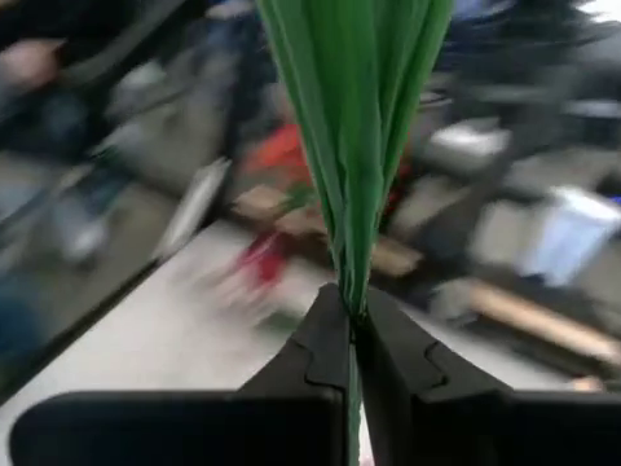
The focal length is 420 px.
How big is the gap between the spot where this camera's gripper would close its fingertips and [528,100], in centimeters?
32.5

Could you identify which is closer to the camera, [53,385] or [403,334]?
[403,334]

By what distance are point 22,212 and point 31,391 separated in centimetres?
162.1

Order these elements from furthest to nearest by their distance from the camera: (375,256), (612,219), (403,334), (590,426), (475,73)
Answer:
(612,219), (375,256), (475,73), (403,334), (590,426)

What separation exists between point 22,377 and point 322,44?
44.2 centimetres

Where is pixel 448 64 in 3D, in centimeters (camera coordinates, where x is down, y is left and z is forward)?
(-14.0, -11.4, 34.5)

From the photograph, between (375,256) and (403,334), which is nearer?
(403,334)

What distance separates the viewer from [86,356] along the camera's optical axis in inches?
16.68

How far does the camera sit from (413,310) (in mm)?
660

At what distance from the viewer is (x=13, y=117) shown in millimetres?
1326

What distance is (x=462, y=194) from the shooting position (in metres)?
0.635

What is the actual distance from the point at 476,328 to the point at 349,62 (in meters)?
0.660

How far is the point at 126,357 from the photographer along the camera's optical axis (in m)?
0.436

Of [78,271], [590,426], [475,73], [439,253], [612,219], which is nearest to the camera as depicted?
[590,426]

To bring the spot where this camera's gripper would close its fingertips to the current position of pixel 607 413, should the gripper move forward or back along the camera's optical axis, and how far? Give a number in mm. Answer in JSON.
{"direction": "back", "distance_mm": 75}

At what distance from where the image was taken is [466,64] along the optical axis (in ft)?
1.126

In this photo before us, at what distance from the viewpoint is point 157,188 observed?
710mm

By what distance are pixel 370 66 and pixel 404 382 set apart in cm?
5.4

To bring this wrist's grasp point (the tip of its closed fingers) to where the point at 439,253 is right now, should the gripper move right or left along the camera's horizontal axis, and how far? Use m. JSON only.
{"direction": "right", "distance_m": 0.182}

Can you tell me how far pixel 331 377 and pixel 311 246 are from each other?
2.124 ft

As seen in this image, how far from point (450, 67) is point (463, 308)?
17.60 inches

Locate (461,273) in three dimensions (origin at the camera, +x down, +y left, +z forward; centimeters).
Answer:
(6.2, -23.1, 63.8)

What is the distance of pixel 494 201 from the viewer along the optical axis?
62.1 centimetres

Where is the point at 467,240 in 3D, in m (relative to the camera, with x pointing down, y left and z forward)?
(0.010, -0.228, 0.605)

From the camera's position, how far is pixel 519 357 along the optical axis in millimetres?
648

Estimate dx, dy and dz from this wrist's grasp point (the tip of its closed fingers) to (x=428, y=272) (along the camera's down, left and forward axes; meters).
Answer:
(0.043, -0.175, 0.546)

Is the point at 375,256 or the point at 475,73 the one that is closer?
the point at 475,73
